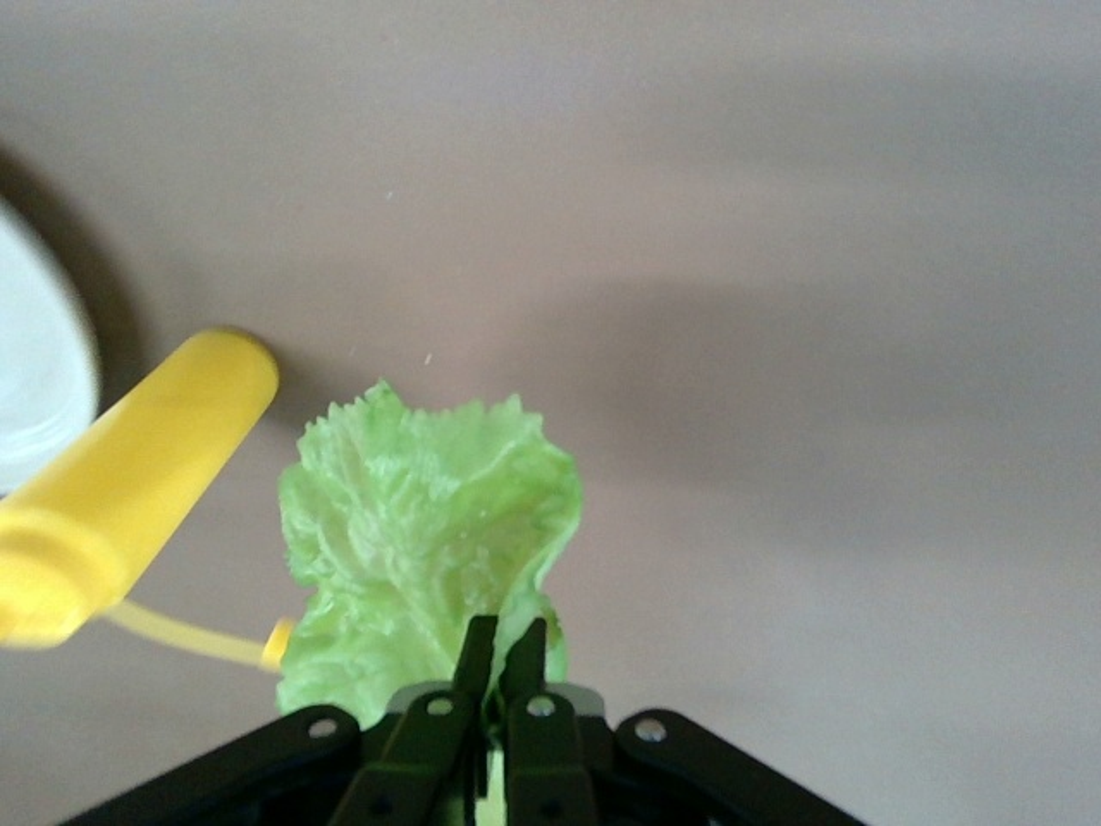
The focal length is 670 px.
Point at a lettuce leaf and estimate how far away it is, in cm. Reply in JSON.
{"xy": [430, 520], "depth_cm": 16.7}
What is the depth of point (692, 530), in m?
0.363
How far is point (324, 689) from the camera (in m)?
0.161
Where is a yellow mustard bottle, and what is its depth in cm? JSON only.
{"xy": [86, 525], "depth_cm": 20.8}
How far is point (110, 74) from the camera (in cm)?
24.9
